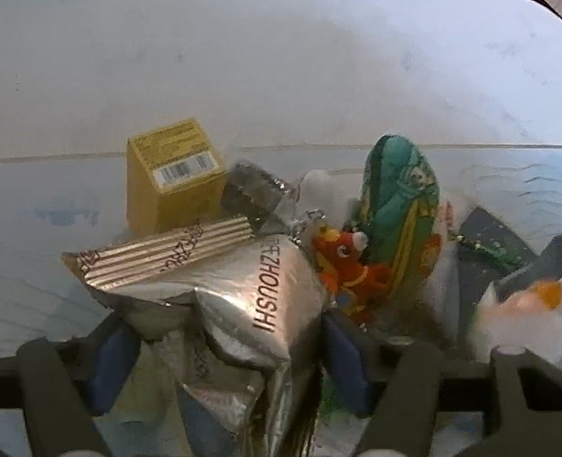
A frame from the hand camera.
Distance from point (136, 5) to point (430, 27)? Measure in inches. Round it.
11 inches
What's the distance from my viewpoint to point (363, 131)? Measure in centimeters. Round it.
34 centimeters
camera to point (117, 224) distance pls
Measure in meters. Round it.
0.25 meters
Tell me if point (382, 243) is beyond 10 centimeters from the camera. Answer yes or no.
yes
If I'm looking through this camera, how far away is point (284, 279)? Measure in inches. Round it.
6 inches
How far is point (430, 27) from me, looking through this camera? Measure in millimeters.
453 millimeters
